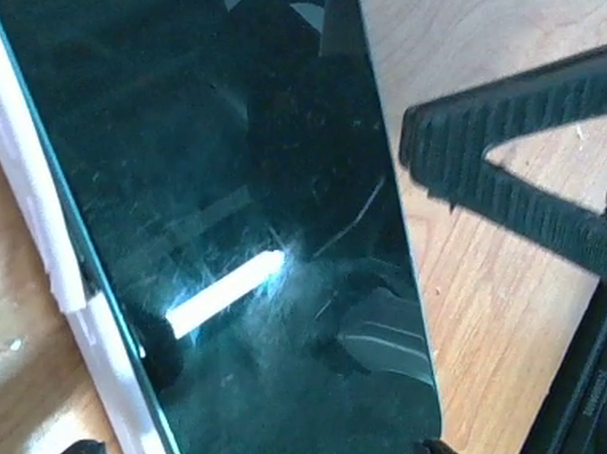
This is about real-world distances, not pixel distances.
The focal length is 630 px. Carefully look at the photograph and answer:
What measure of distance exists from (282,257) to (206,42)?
0.143ft

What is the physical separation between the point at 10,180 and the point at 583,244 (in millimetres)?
110

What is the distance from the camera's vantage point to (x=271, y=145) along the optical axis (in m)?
0.121

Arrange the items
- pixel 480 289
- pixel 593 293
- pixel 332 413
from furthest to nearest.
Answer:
pixel 593 293, pixel 480 289, pixel 332 413

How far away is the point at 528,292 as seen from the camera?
273mm

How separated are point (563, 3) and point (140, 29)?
0.244 m

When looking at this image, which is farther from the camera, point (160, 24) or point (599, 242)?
point (599, 242)

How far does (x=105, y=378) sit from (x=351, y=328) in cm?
6.1

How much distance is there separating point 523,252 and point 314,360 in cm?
15.9

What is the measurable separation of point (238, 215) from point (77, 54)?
4.1 cm

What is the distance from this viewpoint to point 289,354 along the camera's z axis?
5.05 inches

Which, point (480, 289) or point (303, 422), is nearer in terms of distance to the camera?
point (303, 422)

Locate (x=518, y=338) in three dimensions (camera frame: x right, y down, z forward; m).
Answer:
(0.090, 0.047, 0.268)

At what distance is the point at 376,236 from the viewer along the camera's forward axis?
0.494ft

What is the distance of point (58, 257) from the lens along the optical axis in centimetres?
9.1

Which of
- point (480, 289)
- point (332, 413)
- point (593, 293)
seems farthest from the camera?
point (593, 293)

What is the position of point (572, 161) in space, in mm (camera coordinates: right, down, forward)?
(127, -31, 308)

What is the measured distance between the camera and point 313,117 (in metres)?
0.131

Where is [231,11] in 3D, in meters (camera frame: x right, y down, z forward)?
(-0.013, -0.038, 0.111)

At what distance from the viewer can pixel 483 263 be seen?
235 mm

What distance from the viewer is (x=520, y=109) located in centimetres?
13.1

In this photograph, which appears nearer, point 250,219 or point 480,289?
point 250,219

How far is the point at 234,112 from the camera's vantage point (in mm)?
114
